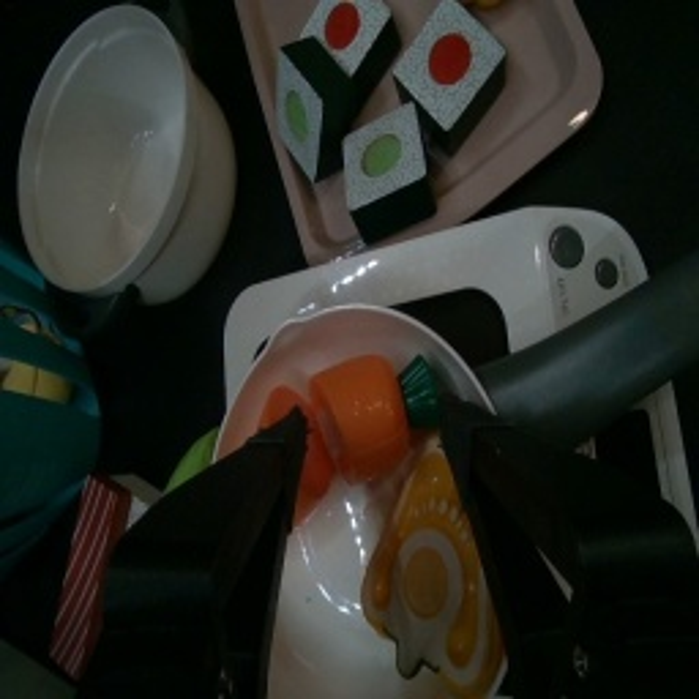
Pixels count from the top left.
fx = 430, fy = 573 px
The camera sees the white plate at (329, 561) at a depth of 17 cm.
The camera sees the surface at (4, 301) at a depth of 22 cm.
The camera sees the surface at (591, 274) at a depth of 16 cm.
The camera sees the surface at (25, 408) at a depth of 20 cm.
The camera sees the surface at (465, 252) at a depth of 17 cm.
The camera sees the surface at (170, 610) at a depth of 7 cm.
